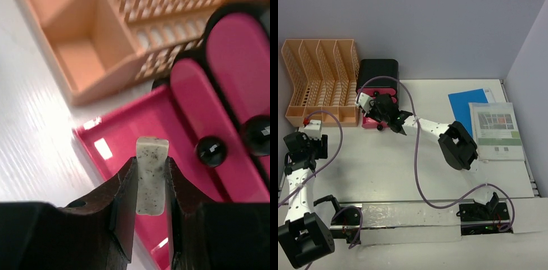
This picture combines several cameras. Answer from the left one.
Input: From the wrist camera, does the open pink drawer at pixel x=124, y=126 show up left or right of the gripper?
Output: left
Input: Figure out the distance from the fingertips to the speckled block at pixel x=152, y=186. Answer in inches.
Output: 0.7
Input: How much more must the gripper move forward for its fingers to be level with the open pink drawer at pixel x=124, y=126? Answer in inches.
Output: 3.8
